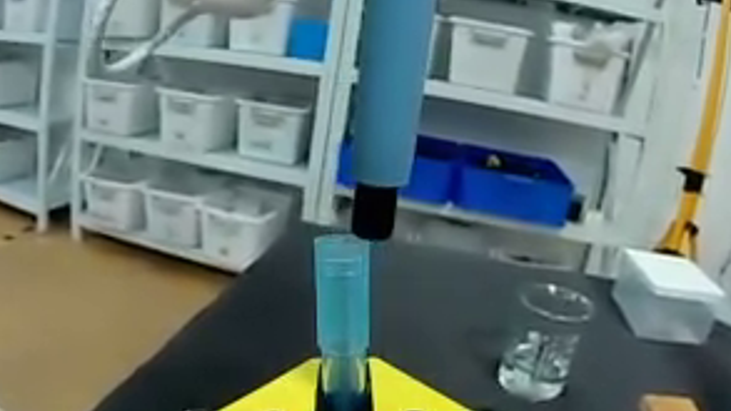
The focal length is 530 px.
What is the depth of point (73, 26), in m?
2.30
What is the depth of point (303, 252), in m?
0.64
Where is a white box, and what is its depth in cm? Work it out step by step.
Position in the image: (490, 51)
Endpoints: (479, 86), (491, 22)
Size in the image = sqrt((491 - 479)^2 + (86 - 22)^2) = 65 px
True size: about 23.0 cm
Distance = focal length * true size / size in the image = 530 * 23.0 / 65 = 187.5 cm
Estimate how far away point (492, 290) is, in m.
0.61
